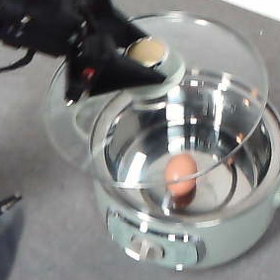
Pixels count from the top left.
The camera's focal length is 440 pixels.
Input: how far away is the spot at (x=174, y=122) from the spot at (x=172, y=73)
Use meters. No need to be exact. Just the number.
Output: 0.19
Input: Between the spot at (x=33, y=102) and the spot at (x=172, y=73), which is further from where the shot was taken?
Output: spot at (x=33, y=102)
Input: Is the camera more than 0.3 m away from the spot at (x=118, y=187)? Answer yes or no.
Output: Yes.
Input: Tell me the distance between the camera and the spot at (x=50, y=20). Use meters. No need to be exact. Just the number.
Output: 0.38
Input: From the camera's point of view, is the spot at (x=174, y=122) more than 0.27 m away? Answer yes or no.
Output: Yes.
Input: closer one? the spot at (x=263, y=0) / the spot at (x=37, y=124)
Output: spot at (x=37, y=124)
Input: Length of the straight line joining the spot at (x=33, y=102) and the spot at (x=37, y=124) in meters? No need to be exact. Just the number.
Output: 0.05
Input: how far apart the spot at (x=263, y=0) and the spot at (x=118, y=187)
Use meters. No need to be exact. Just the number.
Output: 0.55
